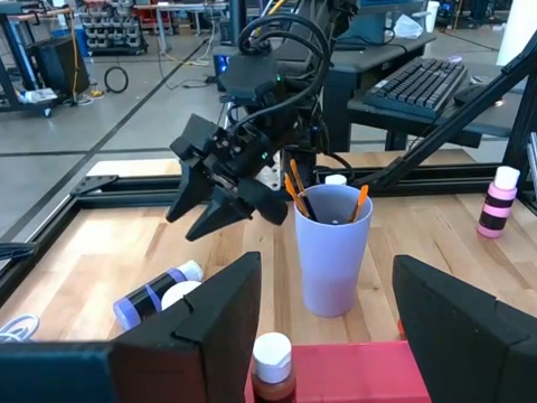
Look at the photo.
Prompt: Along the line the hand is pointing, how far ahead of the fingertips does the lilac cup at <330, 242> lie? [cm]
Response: 20.9 cm

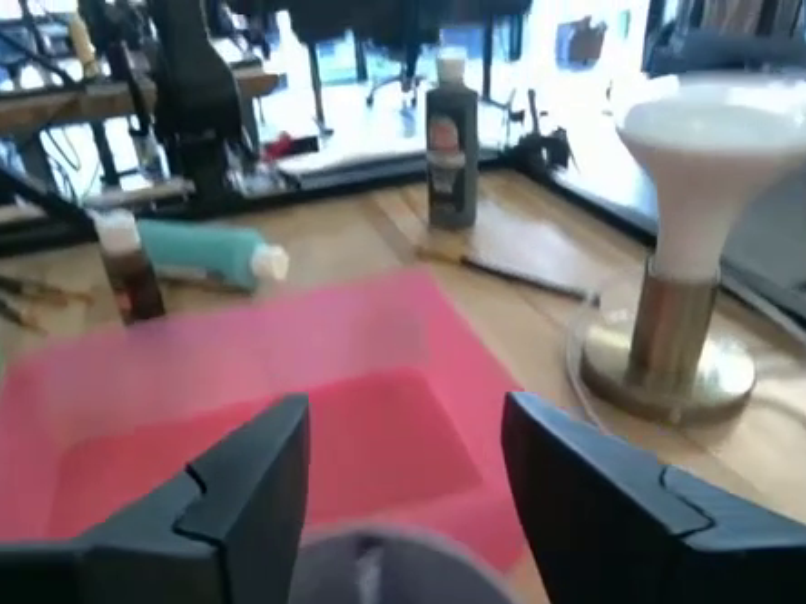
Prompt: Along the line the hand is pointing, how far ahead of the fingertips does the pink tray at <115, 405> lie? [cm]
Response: 22.7 cm

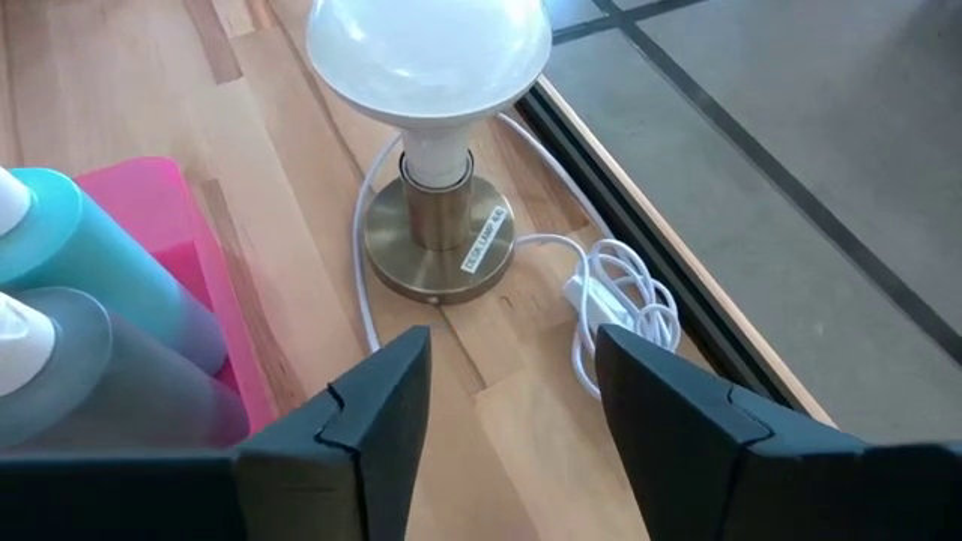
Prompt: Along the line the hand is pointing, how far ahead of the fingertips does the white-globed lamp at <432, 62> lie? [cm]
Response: 9.0 cm

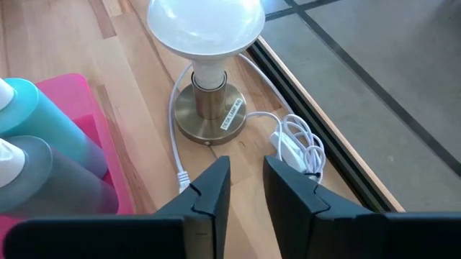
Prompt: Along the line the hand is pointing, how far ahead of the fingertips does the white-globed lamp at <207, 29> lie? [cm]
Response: 9.0 cm

